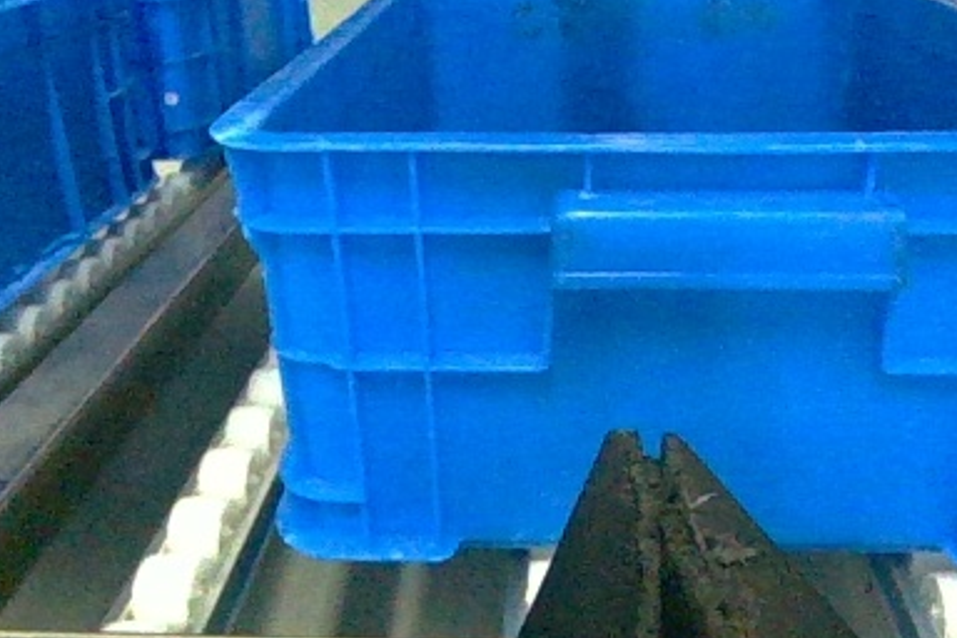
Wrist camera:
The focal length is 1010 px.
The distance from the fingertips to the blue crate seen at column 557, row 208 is 20 centimetres.
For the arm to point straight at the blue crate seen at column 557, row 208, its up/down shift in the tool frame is 6 centimetres down.
